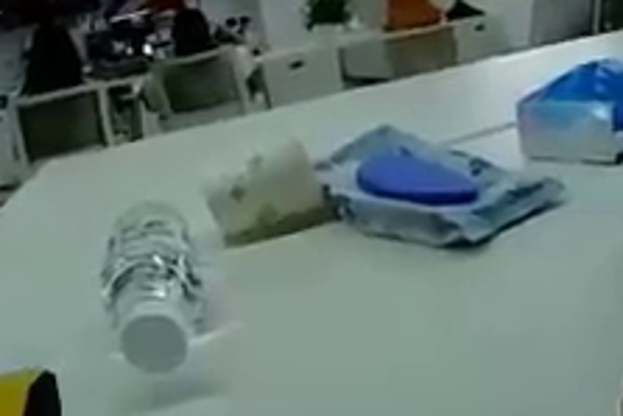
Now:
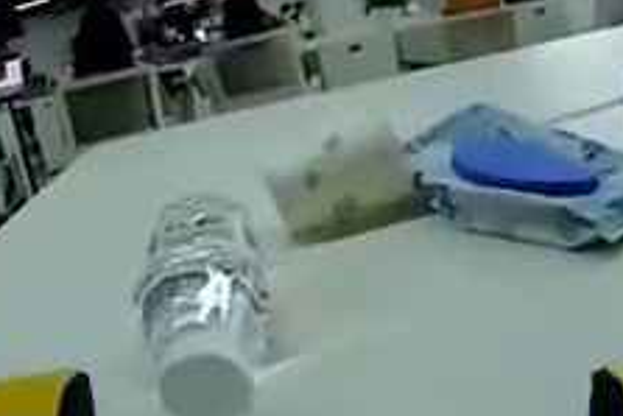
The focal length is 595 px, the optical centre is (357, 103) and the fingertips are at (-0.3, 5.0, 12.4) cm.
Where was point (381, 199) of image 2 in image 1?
[296, 208]
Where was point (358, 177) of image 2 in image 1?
[277, 190]
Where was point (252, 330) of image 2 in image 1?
[190, 312]
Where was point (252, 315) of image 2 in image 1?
[190, 301]
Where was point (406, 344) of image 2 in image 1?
[308, 319]
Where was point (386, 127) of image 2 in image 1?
[300, 148]
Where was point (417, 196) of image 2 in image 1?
[326, 206]
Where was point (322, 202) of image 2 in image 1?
[247, 211]
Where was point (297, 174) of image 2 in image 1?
[226, 188]
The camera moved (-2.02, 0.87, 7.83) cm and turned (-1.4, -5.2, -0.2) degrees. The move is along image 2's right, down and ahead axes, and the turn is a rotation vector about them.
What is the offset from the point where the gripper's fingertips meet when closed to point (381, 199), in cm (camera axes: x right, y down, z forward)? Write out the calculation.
Same point in image 1: (296, 208)
Lens distortion: small
Without the rotation = (296, 208) rotated by (1.4, 5.2, 0.2) degrees = (350, 192)
Disparity in x = 350 − 381 = -31 px
Pixels from centre = 350 − 357 = -7 px
Depth = (focal length × move right − pixels from centre × move ahead) ÷ disparity = (595 × (-2.02) − (-7) × 7.83) ÷ (-31) = (-1201.9 − (-54.81)) ÷ (-31) = -1147.09 ÷ (-31) = 37.0 cm
Right of the camera = (x − centre x) × depth ÷ focal length = (381 − 357) × 37.0 ÷ 595 = 1.5 cm
Down from the camera = (y − centre y) × depth ÷ focal length = (199 − 103) × 37.0 ÷ 595 = 6.0 cm
Offset = (right, down, depth) − fingertips = (1.5, 6.0, 37.0) − (-0.3, 5.0, 12.4) = (1.8, 1.0, 24.6) cm
Is that point where the fingertips would close? no
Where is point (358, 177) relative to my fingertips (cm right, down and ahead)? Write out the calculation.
Same point in image 1: (277, 190)
Lens distortion: small
Without the rotation = (277, 190) rotated by (1.4, 5.2, 0.2) degrees = (331, 174)
Disparity in x = 331 − 358 = -27 px
Pixels from centre = 331 − 357 = -26 px
Depth = (focal length × move right − pixels from centre × move ahead) ÷ disparity = (595 × (-2.02) − (-26) × 7.83) ÷ (-27) = (-1201.9 − (-203.58)) ÷ (-27) = -998.32 ÷ (-27) = 37.0 cm
Right of the camera = (x − centre x) × depth ÷ focal length = (358 − 357) × 37.0 ÷ 595 = 0.1 cm
Down from the camera = (y − centre y) × depth ÷ focal length = (177 − 103) × 37.0 ÷ 595 = 4.6 cm
Offset = (right, down, depth) − fingertips = (0.1, 4.6, 37.0) − (-0.3, 5.0, 12.4) = (0.4, -0.4, 24.6) cm
Is that point where the fingertips would close? no
